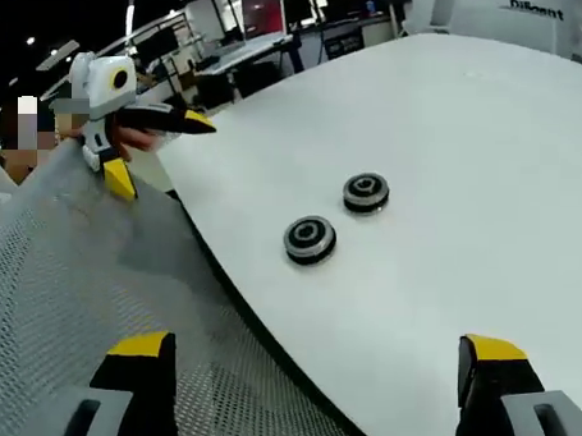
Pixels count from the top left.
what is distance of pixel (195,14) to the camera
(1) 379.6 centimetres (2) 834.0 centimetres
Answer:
(1) 379.6 centimetres
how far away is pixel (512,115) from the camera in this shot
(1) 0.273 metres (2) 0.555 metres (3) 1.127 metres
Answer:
(1) 0.273 metres
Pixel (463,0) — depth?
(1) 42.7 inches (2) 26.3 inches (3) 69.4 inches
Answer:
(1) 42.7 inches
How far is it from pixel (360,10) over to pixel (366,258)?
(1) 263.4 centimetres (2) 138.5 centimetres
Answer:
(1) 263.4 centimetres
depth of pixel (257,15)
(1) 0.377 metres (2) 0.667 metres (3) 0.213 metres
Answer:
(2) 0.667 metres
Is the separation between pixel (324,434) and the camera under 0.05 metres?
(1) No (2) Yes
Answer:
(1) No
